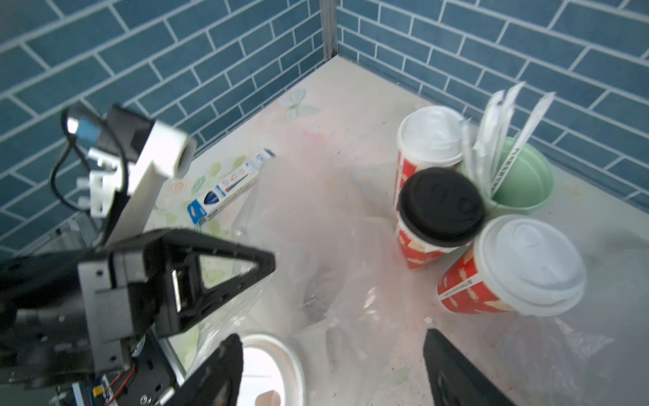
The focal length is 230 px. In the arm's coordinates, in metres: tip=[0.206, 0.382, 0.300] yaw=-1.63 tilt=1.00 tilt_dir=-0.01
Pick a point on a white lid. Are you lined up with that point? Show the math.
White lid: pixel (530, 263)
Going straight down, the gripper lands at: (342, 351)
Offset right in the image ≈ 0.182 m
Offset up in the image ≈ 0.066 m
Image right, in the arm's axes = (cos(yaw), sin(yaw)) = (cos(-1.63), sin(-1.63)) = (-0.059, -0.998)
Image up, in the arm's axes = (-sin(yaw), cos(yaw)) = (0.998, -0.059)
Move = offset right × image right + offset up × image up = 0.182 × (-0.059, -0.998) + 0.066 × (0.998, -0.059) = (0.055, -0.186) m
Goal = tip + move = (0.206, 0.382) + (0.055, -0.186) = (0.261, 0.196) m
Length of the move = √(0.055² + (-0.186)²) = 0.194 m
Lined up (within 0.02 m)? 0.194 ≥ 0.02, so no
